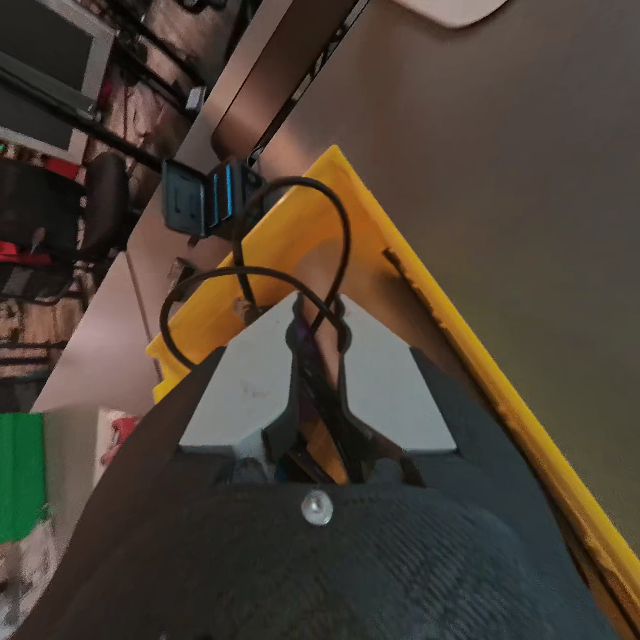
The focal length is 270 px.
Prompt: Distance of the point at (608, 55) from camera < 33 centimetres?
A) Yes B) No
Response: A

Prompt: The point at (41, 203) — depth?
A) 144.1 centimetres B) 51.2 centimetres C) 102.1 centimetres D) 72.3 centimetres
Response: A

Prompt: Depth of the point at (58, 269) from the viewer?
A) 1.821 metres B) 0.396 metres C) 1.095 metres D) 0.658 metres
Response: A

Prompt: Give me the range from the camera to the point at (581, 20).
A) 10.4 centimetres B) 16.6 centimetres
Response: B

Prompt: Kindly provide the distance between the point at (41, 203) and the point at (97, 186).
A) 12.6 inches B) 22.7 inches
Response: A

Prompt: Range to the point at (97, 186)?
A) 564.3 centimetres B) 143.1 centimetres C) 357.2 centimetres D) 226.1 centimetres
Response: B

